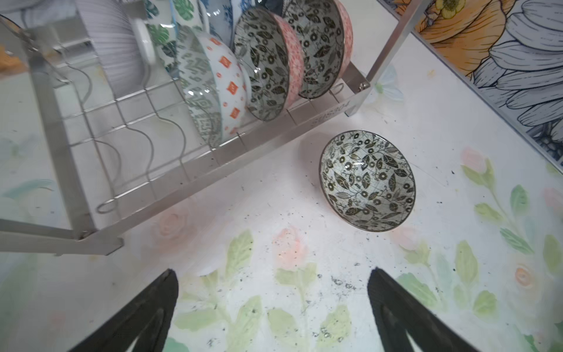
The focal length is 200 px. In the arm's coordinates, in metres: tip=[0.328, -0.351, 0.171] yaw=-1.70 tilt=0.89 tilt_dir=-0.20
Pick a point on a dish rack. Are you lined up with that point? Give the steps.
Dish rack: pixel (133, 159)
Going straight down, the gripper lands at: (260, 271)
Offset right in the image ≈ -0.179 m
Offset up in the image ≈ 0.133 m
Image right, in the arm's axes = (cos(yaw), sin(yaw)) = (cos(-1.70), sin(-1.70)) = (-0.129, -0.992)
Image up, in the arm's axes = (-sin(yaw), cos(yaw)) = (0.992, -0.129)
Move = offset right * image right + offset up * image up = -0.179 * (-0.129, -0.992) + 0.133 * (0.992, -0.129) = (0.155, 0.160) m
Goal = tip + move = (0.328, -0.351) + (0.155, 0.160) = (0.483, -0.191) m
Distance to move = sqrt(0.155^2 + 0.160^2) = 0.223 m
Lined up (within 0.02 m)? 0.223 >= 0.02, so no
